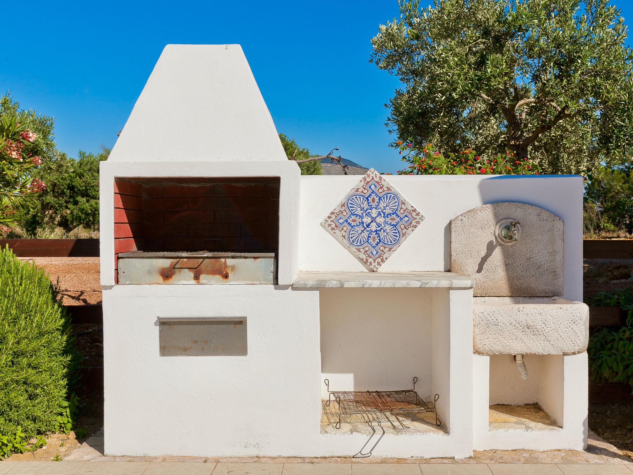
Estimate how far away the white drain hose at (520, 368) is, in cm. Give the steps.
Endpoints: (517, 354), (524, 379)
True size ≈ 24.8 cm
Size in pixels = sqrt((524 - 517)^2 + (379 - 354)^2) = 26 px
Focal length ≈ 450 px
Distance = focal length * true size / size in pixels = 450 * 24.8 / 26 = 429.2 cm
